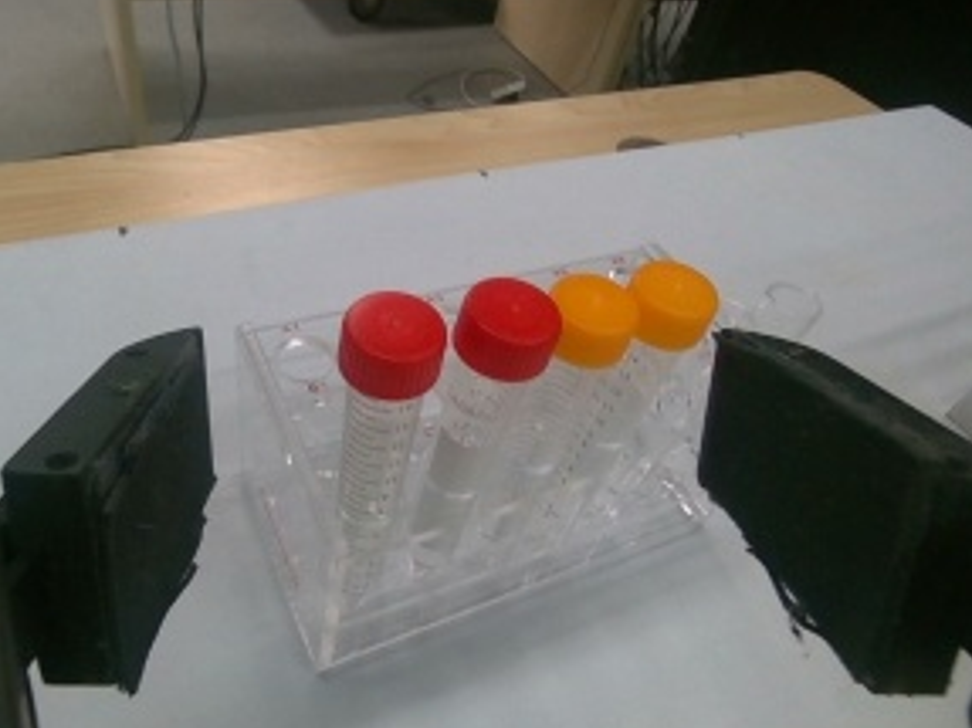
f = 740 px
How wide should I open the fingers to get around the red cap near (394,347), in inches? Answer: 0.8 inches
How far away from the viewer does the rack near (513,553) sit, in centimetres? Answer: 23.5 centimetres
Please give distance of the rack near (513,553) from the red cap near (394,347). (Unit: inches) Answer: 4.8 inches
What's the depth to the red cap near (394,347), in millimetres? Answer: 139 millimetres
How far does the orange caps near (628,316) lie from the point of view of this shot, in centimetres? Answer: 16.3 centimetres
